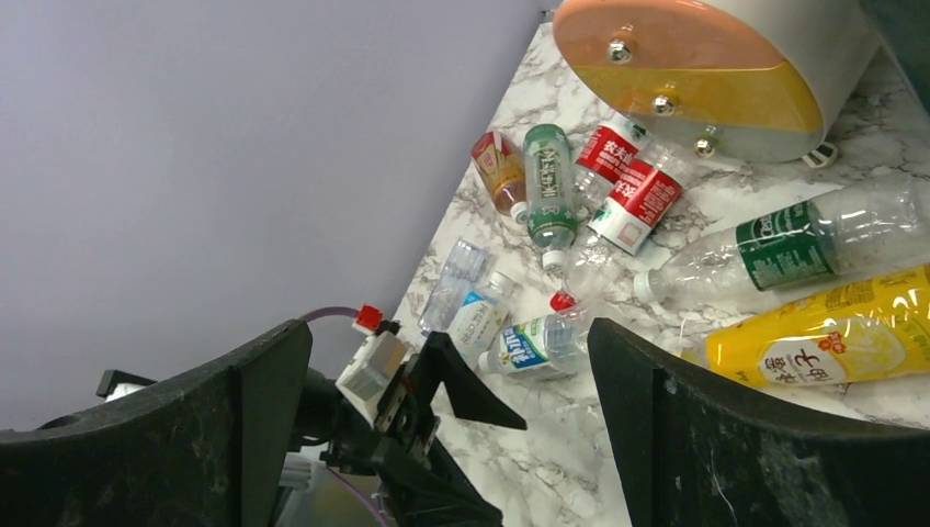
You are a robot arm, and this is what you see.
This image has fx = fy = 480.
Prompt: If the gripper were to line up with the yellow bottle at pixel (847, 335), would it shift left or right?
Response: right

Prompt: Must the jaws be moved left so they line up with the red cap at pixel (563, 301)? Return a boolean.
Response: false

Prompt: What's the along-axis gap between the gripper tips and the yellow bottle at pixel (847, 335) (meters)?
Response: about 0.084 m

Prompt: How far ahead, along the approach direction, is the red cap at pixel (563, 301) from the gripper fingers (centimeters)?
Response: about 24.1 cm

